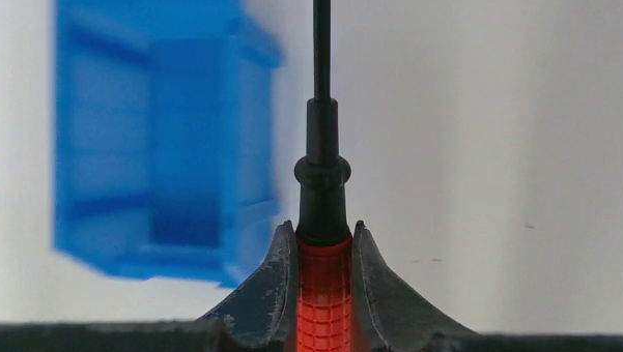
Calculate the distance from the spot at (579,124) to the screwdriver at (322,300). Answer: Around 328 mm, point to point.
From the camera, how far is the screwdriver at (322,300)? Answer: The camera is 128 mm from the screwdriver at (322,300).
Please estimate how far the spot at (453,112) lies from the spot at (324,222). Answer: They're about 292 mm apart.
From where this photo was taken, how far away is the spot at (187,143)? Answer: Around 445 mm.
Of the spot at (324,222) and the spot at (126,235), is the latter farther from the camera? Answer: yes
